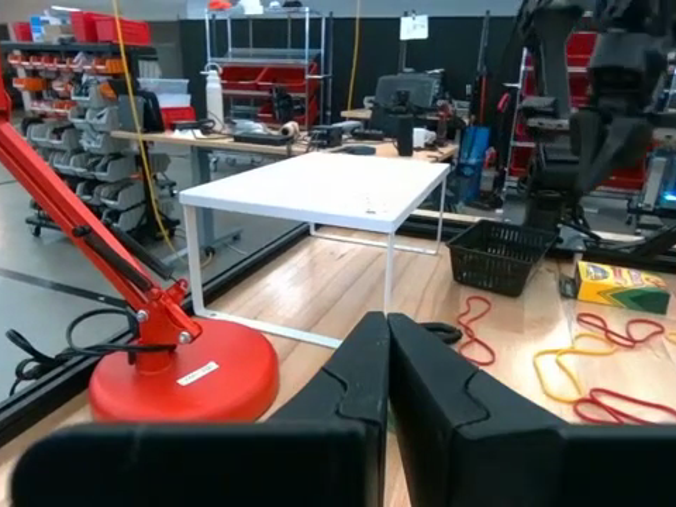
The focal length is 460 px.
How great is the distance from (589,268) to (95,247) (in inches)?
22.28

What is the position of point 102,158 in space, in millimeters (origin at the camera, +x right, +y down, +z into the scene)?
(-1361, -548, 2649)

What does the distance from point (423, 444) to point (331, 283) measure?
51.2 centimetres

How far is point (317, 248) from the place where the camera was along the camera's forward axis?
0.710 meters

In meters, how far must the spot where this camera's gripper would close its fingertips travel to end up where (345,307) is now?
0.419

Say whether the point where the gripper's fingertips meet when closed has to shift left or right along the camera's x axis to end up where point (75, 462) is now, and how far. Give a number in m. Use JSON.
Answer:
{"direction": "left", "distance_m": 0.032}

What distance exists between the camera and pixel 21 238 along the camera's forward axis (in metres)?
2.992

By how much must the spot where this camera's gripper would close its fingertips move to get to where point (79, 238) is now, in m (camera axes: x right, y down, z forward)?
(-0.200, -0.031, 0.224)

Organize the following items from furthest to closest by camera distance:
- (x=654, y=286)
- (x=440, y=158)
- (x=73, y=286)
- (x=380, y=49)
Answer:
(x=380, y=49), (x=73, y=286), (x=440, y=158), (x=654, y=286)

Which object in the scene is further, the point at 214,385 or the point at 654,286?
the point at 654,286

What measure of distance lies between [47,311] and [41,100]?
1.550 m

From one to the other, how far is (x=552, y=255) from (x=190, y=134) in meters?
2.112

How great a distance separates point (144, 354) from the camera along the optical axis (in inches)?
13.94

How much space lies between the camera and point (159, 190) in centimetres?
296.4

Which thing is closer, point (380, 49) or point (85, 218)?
point (85, 218)

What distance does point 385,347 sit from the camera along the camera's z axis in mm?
85

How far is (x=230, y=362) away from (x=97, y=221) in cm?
14.7

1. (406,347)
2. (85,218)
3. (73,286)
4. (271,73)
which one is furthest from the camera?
(271,73)

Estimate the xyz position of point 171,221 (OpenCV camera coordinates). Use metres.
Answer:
(-1.096, -0.208, 3.017)

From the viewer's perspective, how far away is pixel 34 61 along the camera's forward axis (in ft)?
9.075

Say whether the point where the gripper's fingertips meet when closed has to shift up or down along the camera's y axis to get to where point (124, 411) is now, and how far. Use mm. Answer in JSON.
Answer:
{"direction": "down", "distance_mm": 90}

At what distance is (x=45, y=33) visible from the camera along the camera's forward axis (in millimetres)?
2688

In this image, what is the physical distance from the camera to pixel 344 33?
4256 millimetres

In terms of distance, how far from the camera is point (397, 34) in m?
4.105

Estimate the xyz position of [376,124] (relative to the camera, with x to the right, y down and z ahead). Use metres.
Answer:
(0.208, -0.686, 2.434)

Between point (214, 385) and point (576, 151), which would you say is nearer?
point (214, 385)

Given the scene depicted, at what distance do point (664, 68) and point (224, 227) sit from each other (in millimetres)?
2907
